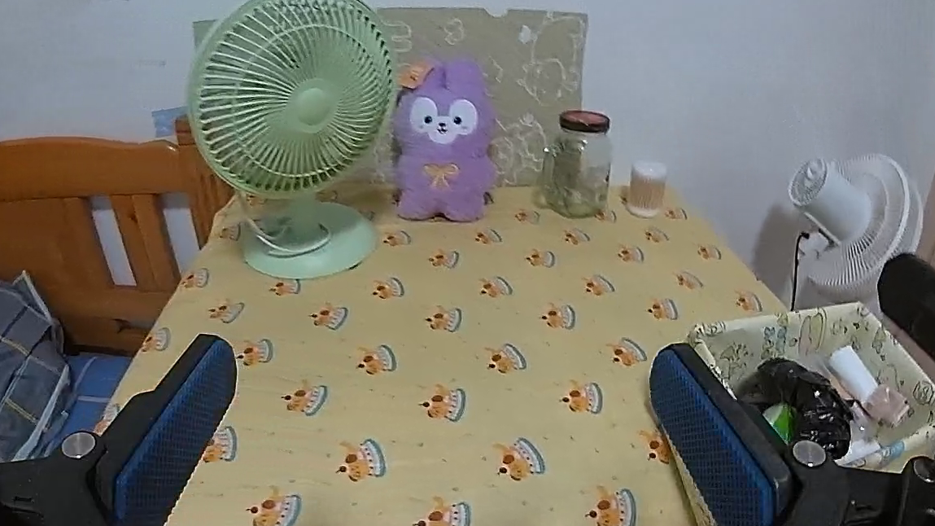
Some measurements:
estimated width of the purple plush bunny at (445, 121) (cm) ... 12
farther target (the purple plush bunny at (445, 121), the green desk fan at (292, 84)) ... purple plush bunny
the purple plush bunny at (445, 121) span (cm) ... 21
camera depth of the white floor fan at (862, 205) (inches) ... 25
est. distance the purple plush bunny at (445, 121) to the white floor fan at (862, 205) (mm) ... 737
